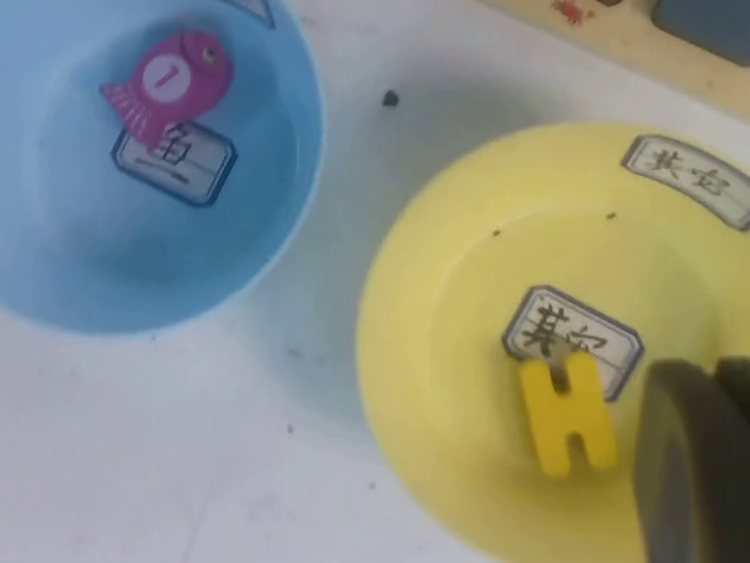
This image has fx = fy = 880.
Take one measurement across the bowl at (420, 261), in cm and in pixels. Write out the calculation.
True size ≈ 11.6 cm
Opposite edges: (418, 500), (748, 174)
Apparent size = √((748 - 418)² + (500 - 174)²) = 464 px
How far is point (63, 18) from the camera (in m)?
0.267
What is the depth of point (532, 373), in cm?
25.7
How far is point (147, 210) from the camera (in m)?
0.283
